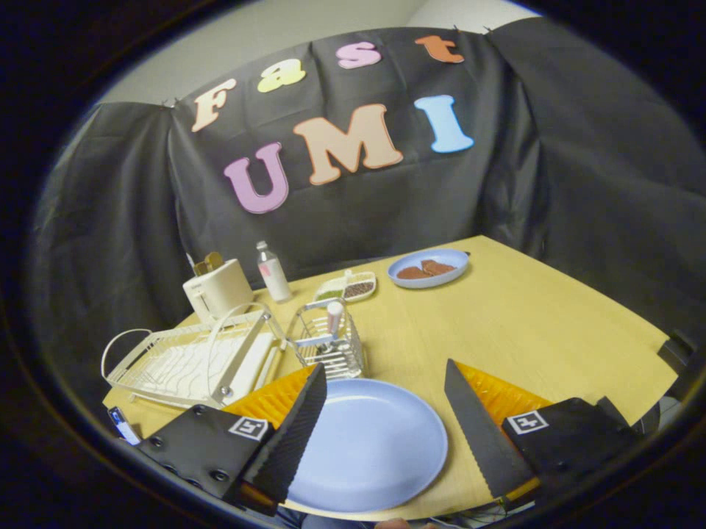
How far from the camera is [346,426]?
20.5cm

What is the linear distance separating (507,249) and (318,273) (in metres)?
0.764

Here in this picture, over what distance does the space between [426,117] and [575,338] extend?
0.928m

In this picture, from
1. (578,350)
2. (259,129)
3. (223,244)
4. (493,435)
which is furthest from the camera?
(223,244)

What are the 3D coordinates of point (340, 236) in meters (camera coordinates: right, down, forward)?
(-0.051, -0.132, 0.974)

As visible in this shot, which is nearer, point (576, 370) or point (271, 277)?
point (576, 370)

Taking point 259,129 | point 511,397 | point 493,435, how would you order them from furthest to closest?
point 259,129
point 511,397
point 493,435

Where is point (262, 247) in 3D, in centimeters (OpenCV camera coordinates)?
(-26.0, -5.5, 65.7)

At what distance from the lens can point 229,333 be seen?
55.7 cm

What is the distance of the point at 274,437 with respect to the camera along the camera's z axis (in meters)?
0.062

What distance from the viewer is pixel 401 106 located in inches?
29.07

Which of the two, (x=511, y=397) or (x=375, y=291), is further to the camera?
(x=375, y=291)

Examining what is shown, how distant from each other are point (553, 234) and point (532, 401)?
923 mm

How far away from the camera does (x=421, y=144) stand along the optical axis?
2.540ft

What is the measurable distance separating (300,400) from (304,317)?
44.9 centimetres

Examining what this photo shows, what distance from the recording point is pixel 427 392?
9.18 inches

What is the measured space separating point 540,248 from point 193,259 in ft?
5.141

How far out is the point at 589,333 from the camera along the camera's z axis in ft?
0.630

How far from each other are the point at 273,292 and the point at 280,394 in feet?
1.989

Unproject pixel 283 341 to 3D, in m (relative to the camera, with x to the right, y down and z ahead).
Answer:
(-0.143, 0.172, 0.445)

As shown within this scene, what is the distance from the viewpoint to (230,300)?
0.603m

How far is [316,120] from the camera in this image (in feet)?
2.684
